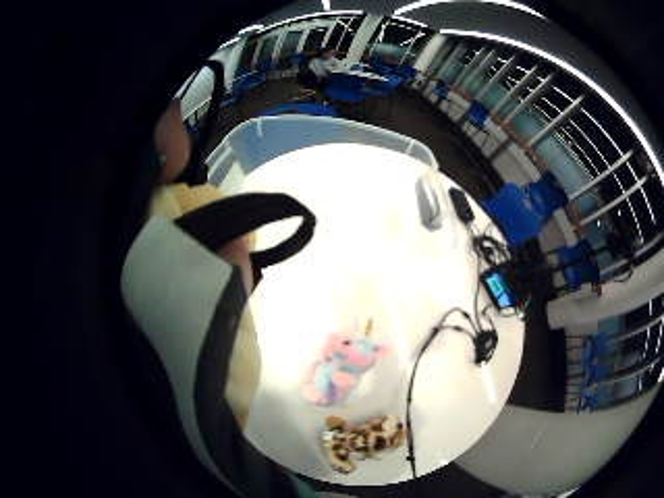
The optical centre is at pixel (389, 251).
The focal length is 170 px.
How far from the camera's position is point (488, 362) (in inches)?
13.48

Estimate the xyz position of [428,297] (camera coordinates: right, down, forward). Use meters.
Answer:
(0.091, 0.109, 0.382)

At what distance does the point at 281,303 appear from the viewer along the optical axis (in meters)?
0.26

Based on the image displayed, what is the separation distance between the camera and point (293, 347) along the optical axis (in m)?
0.23

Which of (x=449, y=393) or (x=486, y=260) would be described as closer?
(x=449, y=393)

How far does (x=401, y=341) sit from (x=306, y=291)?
215 millimetres

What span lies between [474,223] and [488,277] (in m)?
0.20

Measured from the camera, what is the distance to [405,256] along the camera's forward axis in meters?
0.40

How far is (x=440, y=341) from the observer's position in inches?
13.55

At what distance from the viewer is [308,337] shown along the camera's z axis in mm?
252

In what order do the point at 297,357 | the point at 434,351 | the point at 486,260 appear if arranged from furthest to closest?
1. the point at 486,260
2. the point at 434,351
3. the point at 297,357

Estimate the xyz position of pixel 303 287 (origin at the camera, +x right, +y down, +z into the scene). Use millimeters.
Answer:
(-159, 67, 287)

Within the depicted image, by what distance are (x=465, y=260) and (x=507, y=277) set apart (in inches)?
5.16

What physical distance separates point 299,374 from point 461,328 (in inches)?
14.33

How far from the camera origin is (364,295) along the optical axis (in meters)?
0.33

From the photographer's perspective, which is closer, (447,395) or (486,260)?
(447,395)

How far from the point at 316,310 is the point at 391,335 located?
156 mm

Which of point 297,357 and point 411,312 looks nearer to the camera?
point 297,357

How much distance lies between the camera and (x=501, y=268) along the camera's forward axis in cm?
40.7

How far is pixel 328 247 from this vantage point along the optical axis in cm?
33.5

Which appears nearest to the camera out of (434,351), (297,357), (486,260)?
(297,357)

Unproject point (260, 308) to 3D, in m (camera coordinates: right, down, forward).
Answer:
(-0.236, 0.104, 0.241)

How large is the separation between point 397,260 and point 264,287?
11.31 inches
